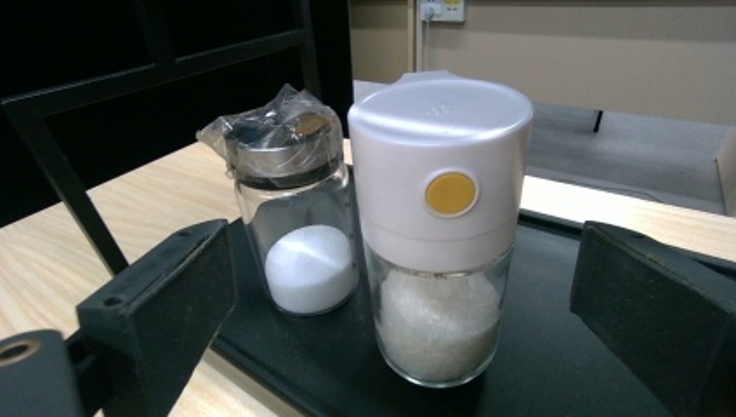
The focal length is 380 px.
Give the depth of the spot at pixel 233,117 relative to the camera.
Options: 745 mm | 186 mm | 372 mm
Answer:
186 mm
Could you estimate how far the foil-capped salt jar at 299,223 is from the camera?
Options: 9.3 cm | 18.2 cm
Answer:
18.2 cm
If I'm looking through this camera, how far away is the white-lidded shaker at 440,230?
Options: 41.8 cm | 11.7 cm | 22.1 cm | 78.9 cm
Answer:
11.7 cm
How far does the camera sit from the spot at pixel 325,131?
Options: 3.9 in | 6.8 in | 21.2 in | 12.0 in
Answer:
6.8 in
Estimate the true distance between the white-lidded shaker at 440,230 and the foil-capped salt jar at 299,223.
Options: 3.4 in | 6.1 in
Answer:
3.4 in
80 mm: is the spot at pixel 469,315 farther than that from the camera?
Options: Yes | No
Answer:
Yes
